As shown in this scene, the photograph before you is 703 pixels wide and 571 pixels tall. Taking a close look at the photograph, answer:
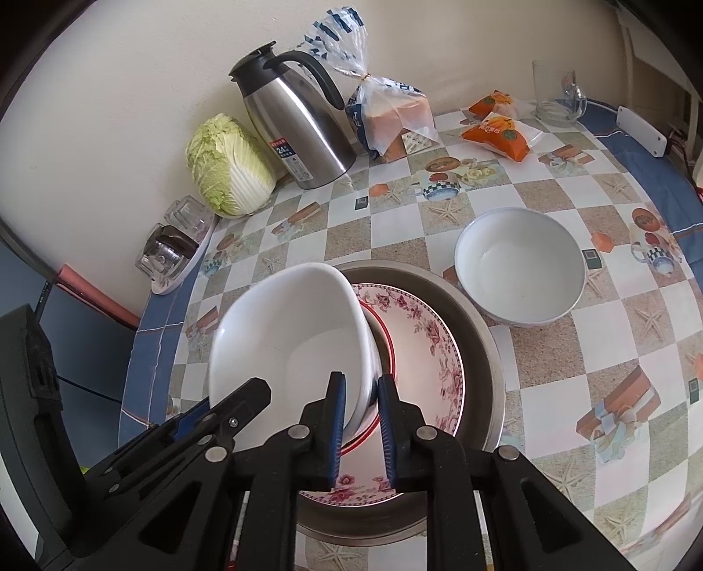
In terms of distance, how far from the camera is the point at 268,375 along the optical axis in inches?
7.10

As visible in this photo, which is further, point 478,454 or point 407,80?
point 407,80

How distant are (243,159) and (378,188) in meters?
0.25

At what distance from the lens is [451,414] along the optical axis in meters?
0.16

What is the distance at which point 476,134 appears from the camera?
311 millimetres

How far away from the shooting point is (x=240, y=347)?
17.4 cm

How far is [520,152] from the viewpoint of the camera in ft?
0.90

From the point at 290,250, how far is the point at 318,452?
0.36m

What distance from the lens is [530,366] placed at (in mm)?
196

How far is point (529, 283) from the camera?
208 mm

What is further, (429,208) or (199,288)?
(199,288)

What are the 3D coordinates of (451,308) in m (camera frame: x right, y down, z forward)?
(0.071, -0.001, 0.192)

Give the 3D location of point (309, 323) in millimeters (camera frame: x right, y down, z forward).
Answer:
(-32, 10, 183)

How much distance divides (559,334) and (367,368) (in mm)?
197

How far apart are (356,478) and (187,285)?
526mm

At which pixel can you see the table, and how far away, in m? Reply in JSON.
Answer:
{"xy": [571, 352], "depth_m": 0.182}

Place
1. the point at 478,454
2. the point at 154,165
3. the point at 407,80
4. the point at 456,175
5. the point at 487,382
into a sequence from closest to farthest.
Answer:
the point at 478,454, the point at 487,382, the point at 456,175, the point at 407,80, the point at 154,165

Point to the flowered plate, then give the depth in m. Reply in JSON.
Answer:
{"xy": [422, 343], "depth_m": 0.211}

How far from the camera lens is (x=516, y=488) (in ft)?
0.16

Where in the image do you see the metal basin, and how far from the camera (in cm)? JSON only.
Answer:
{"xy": [479, 334], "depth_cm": 17.2}
